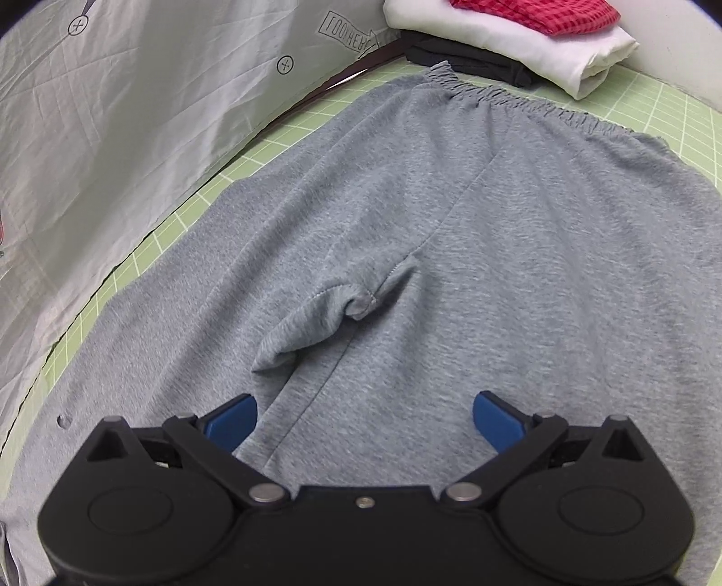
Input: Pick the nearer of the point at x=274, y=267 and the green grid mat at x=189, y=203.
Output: the point at x=274, y=267
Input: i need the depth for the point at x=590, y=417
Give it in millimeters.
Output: 126 mm
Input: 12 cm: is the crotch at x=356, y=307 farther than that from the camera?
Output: yes
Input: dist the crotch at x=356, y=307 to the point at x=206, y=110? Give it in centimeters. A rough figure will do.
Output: 36 cm
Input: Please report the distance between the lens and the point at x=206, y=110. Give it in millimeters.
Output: 335 mm
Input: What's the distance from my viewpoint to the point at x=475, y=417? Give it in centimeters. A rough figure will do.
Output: 13 cm
